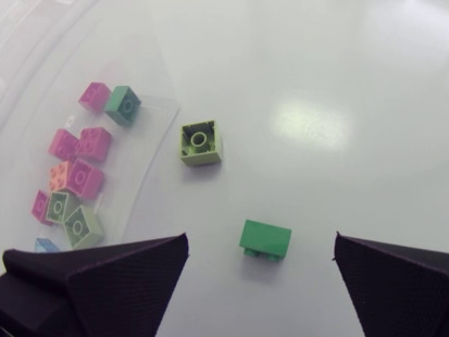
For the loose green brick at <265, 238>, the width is 2 centimeters.
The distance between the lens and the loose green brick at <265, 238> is 16 centimeters.
